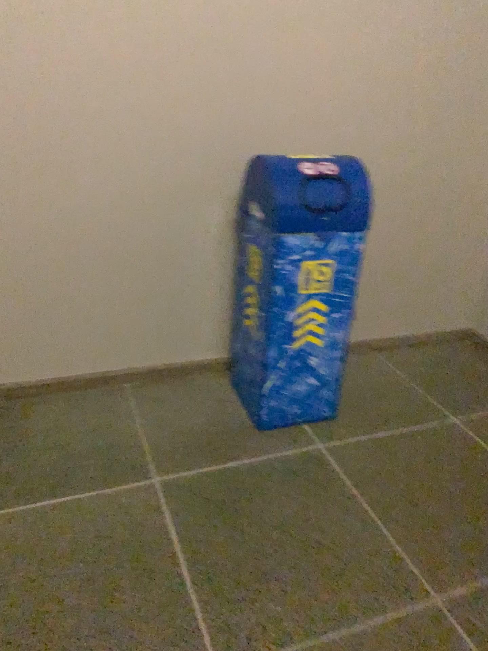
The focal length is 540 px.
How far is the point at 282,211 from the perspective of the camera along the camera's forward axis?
6.23ft

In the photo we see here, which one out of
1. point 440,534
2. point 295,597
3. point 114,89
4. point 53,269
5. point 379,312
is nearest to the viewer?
point 295,597

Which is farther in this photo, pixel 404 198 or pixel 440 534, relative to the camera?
pixel 404 198

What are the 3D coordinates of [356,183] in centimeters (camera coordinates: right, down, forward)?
(41, -50, 199)

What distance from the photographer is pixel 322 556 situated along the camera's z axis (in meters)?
1.70

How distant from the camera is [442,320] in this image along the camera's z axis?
10.3 ft

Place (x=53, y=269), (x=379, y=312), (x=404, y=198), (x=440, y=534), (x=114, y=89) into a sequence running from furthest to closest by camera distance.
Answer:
1. (x=379, y=312)
2. (x=404, y=198)
3. (x=53, y=269)
4. (x=114, y=89)
5. (x=440, y=534)

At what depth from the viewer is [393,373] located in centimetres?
277

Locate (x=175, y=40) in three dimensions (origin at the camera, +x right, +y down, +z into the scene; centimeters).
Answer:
(-25, -103, 202)

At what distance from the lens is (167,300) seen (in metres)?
2.47

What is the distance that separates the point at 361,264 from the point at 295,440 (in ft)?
3.39

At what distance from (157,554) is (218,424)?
691 mm

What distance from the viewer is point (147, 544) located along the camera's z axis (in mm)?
1700

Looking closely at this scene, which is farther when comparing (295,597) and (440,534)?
(440,534)

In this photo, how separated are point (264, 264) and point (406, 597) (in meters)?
1.15

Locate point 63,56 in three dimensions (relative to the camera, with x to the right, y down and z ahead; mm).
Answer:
(-631, -923, 1907)

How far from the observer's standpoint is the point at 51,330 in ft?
7.64

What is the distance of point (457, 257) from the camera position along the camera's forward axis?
300cm

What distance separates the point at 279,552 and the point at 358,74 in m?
1.93

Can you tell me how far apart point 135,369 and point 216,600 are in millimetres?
1236

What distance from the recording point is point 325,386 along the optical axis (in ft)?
7.57

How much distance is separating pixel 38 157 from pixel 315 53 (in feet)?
3.88
